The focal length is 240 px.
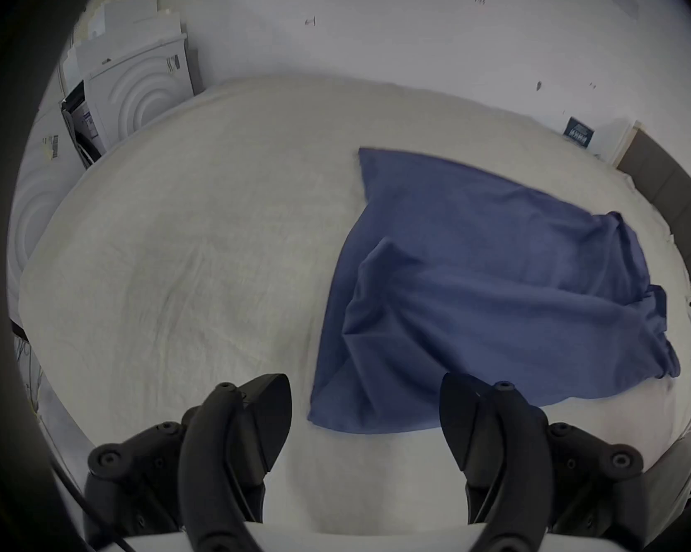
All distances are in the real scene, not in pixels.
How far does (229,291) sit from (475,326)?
21.9cm

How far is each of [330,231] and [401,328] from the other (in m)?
0.12

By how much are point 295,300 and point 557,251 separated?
0.33 metres

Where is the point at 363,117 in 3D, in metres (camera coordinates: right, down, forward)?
(0.031, -0.320, 0.403)

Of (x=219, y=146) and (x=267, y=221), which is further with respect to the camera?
(x=219, y=146)

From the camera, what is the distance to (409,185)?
0.28 metres

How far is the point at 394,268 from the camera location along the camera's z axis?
0.20 m

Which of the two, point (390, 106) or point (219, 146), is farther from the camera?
point (390, 106)

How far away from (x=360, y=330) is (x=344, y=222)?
4.63 inches

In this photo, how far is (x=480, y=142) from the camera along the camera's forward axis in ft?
1.24

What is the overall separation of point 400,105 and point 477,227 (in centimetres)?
43.2

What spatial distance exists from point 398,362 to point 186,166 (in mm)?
425

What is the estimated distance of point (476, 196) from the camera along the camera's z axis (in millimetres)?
272

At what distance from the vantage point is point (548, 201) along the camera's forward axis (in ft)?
0.92

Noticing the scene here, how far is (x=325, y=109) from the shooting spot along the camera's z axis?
1.412ft

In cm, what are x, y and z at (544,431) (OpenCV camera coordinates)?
(6.1, 5.0, 4.4)

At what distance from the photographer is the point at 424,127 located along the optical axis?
0.39 metres

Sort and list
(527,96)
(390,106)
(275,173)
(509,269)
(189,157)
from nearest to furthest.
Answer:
(509,269) < (275,173) < (189,157) < (390,106) < (527,96)

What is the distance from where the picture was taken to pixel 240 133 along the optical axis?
1.211 feet

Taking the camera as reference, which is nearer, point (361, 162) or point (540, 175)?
point (361, 162)

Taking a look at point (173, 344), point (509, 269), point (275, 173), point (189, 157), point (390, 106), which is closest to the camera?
point (173, 344)

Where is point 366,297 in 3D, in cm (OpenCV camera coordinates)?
(1.7, 1.7, 18.5)

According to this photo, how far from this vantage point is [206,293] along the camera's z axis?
195 mm
